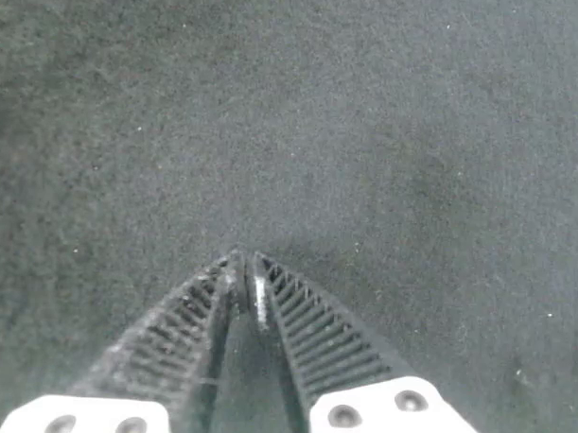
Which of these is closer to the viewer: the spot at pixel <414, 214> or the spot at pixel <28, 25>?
The spot at pixel <28, 25>.
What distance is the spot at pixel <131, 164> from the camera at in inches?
Roughly 5.7 in.
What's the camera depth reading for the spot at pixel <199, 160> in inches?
Roughly 6.1 in.
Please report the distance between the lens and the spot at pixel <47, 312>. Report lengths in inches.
Roughly 5.1 in.
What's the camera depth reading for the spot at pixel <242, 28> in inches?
Roughly 6.6 in.
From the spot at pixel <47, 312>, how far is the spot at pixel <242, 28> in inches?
Roughly 4.9 in.
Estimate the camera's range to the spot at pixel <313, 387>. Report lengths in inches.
Roughly 3.4 in.
